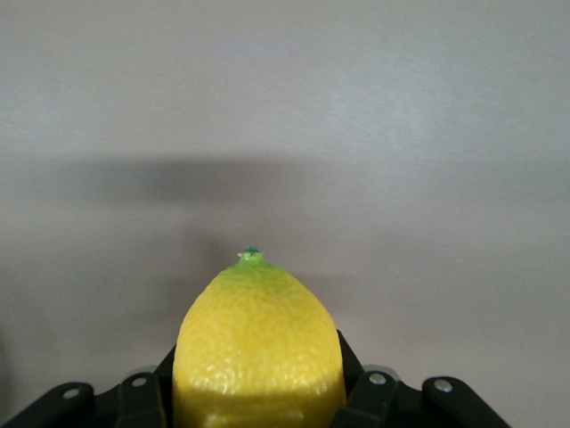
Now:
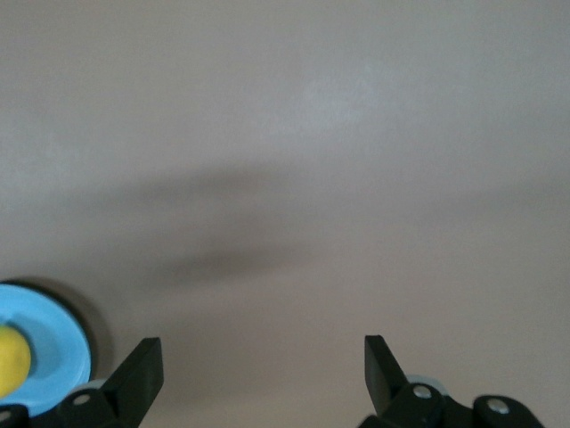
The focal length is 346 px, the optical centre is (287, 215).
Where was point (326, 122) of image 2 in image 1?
[458, 63]
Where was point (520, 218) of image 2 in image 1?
out of view
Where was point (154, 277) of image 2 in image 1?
[94, 290]
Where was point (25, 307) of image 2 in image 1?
out of view
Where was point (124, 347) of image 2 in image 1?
[23, 398]
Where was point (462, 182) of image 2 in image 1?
out of view
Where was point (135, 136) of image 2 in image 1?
[97, 26]
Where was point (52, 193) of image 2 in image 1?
out of view
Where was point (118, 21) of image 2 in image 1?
out of view
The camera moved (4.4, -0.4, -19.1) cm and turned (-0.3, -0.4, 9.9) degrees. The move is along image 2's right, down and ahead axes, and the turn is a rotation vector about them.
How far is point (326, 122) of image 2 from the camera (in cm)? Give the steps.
Match in image 1: (458, 63)
Lens distortion: small
Without the rotation = (458, 63) rotated by (0.3, 0.4, -9.9) degrees = (432, 33)
Disparity in x = 432 - 326 = 106 px
Pixels from centre = 432 - 287 = 145 px
Depth = (focal length · move right - pixels from centre · move ahead) / disparity = (346 · 4.4 - 145 · (-19.1)) / 106 = (1522.4 - (-2769.5)) / 106 = 4291.9 / 106 = 40.5 cm
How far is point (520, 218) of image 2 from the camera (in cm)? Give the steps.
Match in image 1: out of view, so can't triangulate
Depth ≈ 42.9 cm
